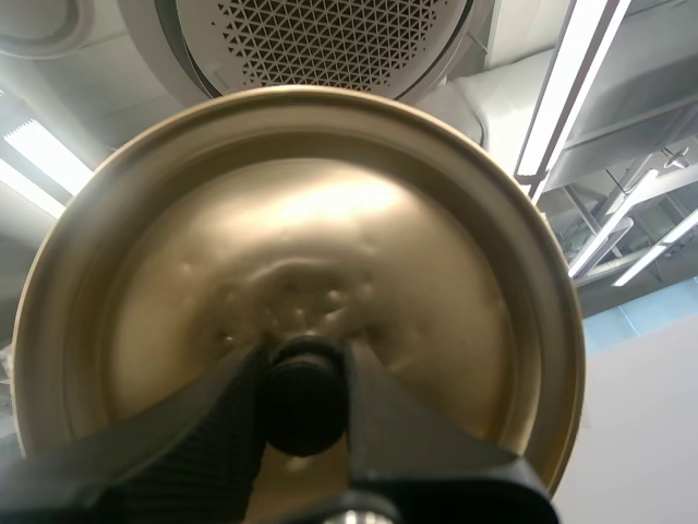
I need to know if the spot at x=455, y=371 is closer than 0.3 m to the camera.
Yes.
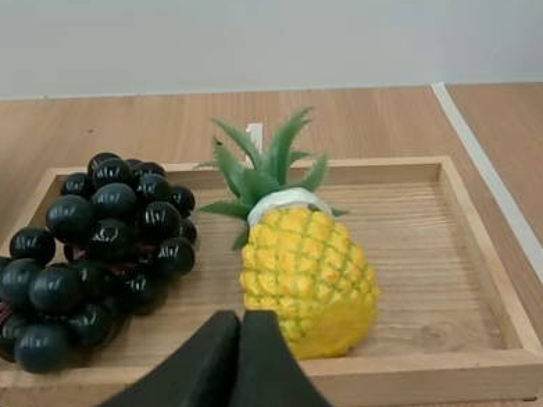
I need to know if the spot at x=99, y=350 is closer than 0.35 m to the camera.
Yes.
